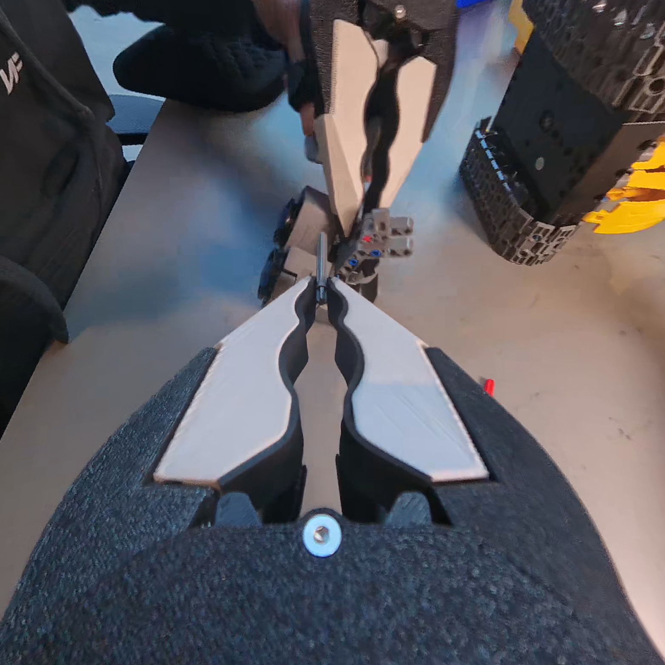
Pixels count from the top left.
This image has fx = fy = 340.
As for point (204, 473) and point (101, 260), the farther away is point (101, 260).
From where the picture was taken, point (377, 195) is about 19.3 cm away.
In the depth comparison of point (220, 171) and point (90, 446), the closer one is point (90, 446).
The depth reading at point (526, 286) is 23.9 cm.
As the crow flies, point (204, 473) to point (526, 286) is 24.3 cm.
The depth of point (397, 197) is 27.6 cm.
